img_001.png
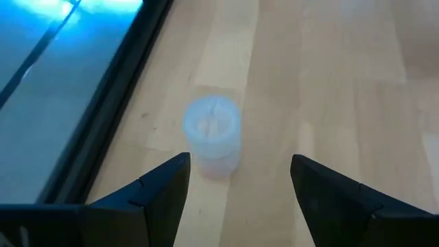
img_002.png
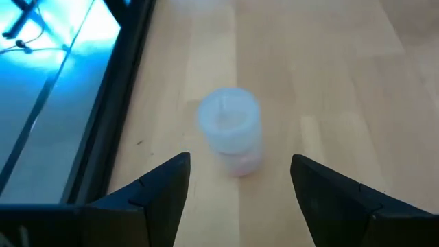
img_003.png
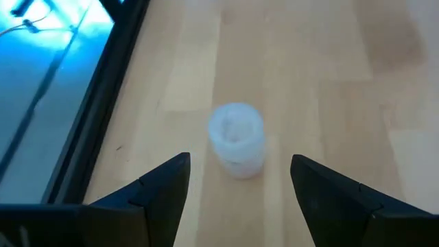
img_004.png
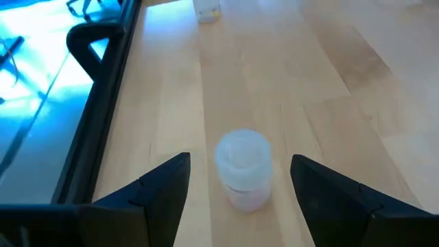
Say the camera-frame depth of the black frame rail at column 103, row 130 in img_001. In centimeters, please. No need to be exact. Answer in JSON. {"value_cm": 17}
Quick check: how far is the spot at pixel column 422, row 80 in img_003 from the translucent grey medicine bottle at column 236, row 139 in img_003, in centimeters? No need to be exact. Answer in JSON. {"value_cm": 18}
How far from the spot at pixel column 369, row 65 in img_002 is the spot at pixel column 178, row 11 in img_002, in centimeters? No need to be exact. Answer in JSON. {"value_cm": 21}
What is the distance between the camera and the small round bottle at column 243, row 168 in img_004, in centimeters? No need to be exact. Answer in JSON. {"value_cm": 12}
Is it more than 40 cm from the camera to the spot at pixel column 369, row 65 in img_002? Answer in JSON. {"value": false}
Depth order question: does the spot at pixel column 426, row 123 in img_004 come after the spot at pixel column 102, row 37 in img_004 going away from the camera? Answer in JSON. {"value": false}
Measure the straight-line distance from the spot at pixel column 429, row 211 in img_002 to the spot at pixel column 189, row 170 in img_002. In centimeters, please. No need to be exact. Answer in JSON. {"value_cm": 14}
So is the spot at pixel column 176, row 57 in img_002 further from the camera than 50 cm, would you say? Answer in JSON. {"value": false}
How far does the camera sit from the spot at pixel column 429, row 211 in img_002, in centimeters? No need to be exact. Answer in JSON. {"value_cm": 13}
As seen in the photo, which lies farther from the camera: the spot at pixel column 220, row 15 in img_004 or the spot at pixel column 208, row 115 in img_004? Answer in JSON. {"value": "spot at pixel column 220, row 15 in img_004"}
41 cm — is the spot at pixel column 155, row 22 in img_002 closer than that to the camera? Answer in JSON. {"value": true}
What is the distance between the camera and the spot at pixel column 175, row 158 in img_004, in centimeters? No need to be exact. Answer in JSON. {"value_cm": 10}
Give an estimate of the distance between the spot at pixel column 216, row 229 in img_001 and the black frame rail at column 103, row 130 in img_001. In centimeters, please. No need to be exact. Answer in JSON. {"value_cm": 11}
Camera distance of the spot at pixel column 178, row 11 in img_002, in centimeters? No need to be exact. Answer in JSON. {"value_cm": 26}
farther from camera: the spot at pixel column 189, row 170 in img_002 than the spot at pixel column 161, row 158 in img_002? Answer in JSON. {"value": false}
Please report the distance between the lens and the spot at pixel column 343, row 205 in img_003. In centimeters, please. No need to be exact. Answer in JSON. {"value_cm": 7}
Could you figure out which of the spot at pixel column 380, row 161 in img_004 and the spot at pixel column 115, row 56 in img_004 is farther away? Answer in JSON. {"value": "spot at pixel column 115, row 56 in img_004"}
